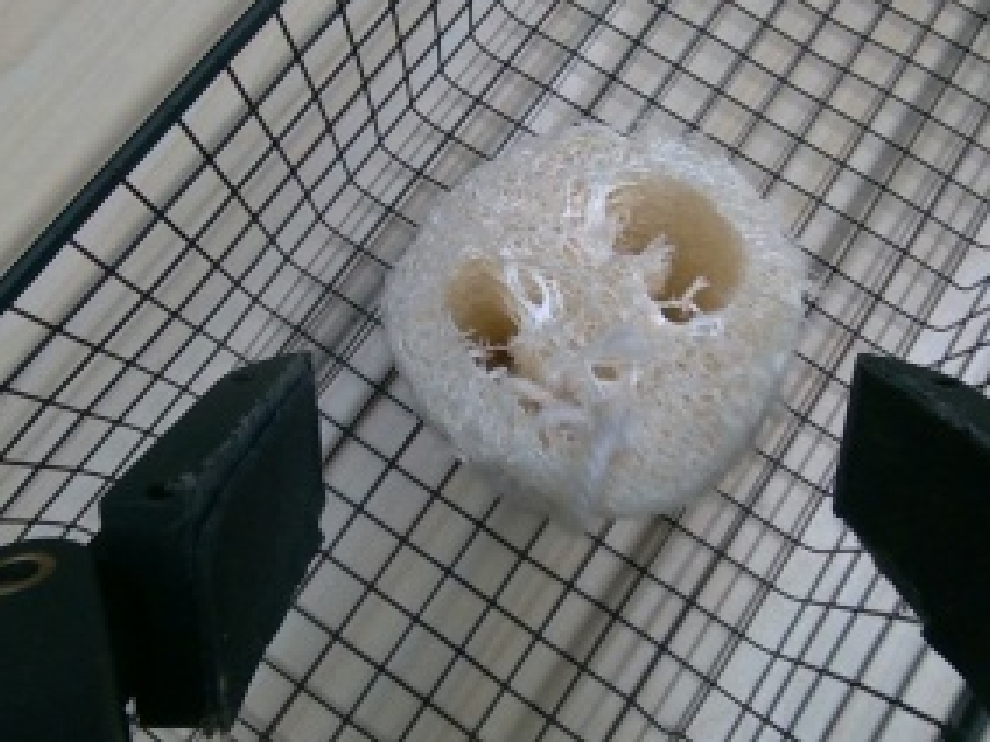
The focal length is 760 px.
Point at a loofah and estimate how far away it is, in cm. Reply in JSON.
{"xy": [592, 292], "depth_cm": 10.8}
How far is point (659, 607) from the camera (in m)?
0.176
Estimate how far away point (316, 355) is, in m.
0.187
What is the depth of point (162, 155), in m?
0.198
